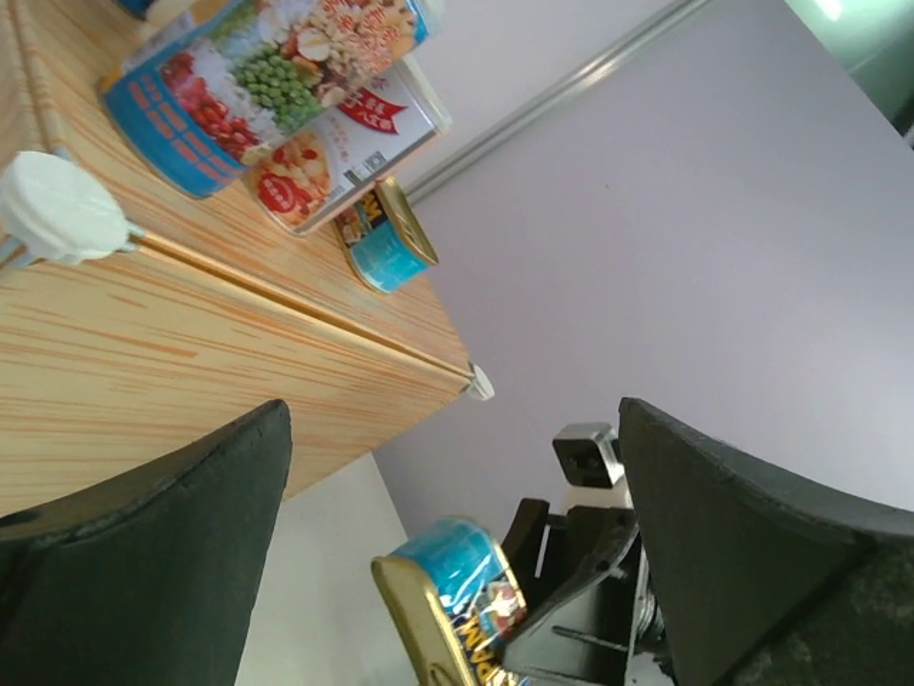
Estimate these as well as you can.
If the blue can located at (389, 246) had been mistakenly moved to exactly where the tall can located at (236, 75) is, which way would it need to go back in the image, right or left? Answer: Right.
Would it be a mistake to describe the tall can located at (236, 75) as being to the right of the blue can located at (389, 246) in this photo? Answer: Yes.
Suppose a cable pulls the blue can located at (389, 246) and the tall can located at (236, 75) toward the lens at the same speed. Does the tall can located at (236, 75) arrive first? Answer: Yes.
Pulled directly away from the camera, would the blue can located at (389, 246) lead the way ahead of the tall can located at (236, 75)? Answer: Yes.
